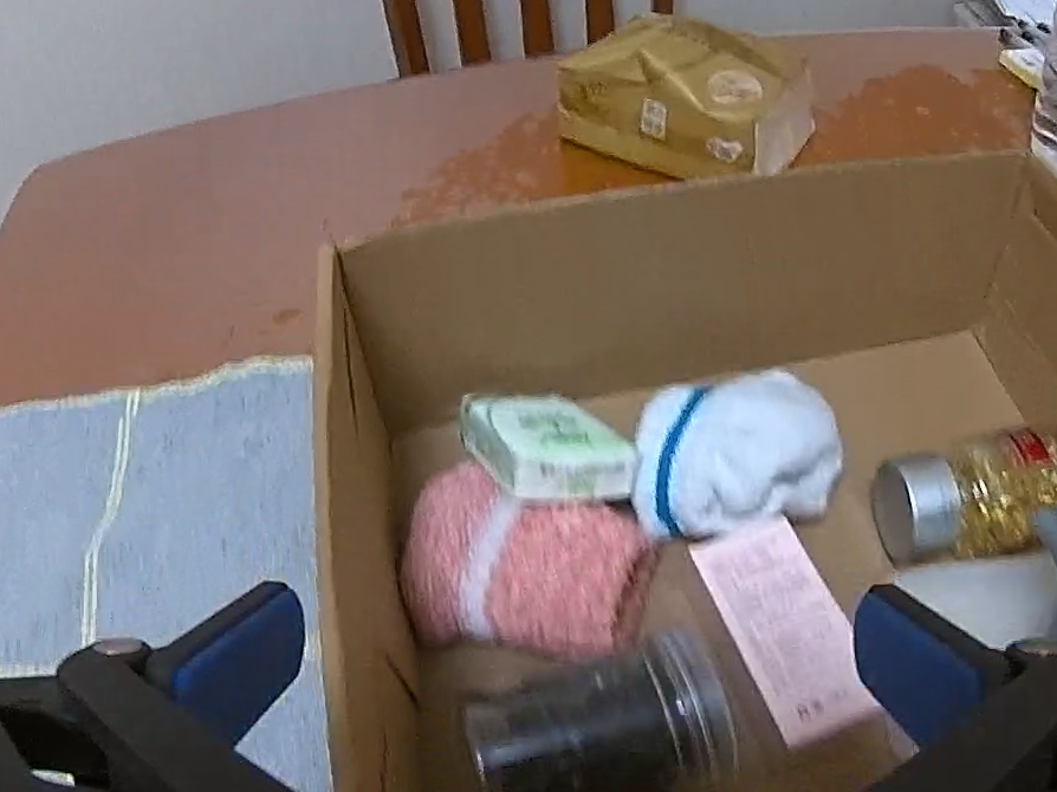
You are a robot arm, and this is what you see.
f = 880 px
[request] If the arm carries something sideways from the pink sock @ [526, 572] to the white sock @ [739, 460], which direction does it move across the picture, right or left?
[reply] right
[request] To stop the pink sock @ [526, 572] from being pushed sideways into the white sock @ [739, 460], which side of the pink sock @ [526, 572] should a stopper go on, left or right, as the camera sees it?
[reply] right
